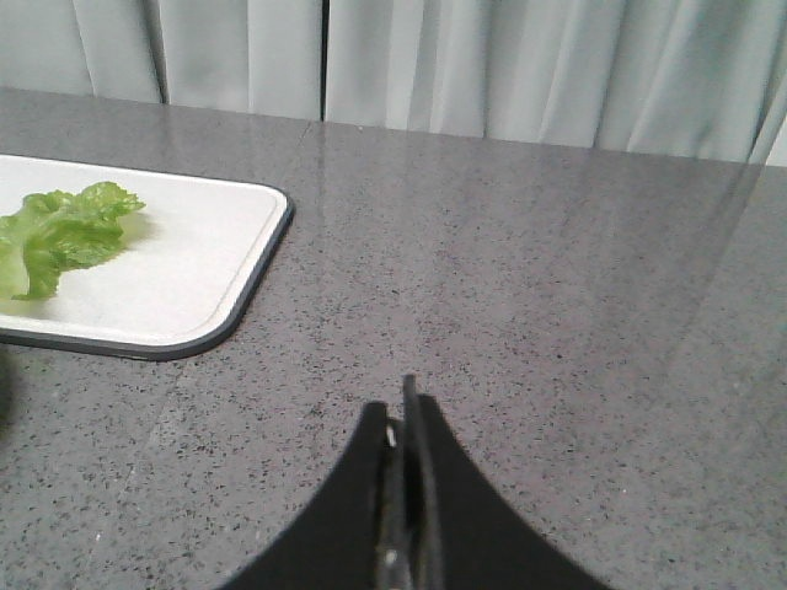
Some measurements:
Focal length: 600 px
1. If a pan meant to centre the lettuce seen at (62, 232) went the right way but far too far, which edge of the view would the lettuce seen at (62, 232) drift toward, left or right?
right
2. Which half of the frame is the worse place to drop a tool that must not touch the lettuce seen at (62, 232), right or left?
left
